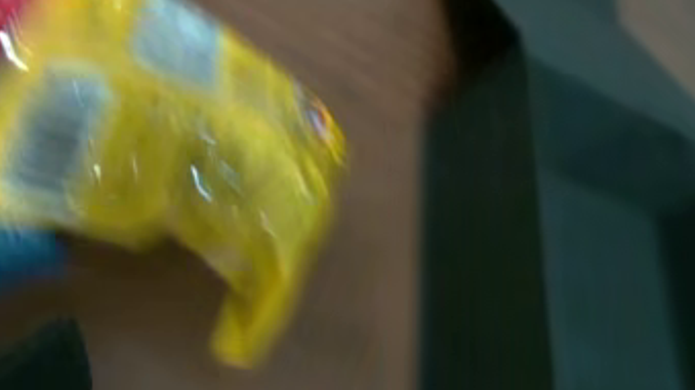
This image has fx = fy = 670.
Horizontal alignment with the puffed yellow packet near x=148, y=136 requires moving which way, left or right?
Left
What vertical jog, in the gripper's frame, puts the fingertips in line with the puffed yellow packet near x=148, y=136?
Down by 27mm
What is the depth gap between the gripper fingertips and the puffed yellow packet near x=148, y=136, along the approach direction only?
About 116mm
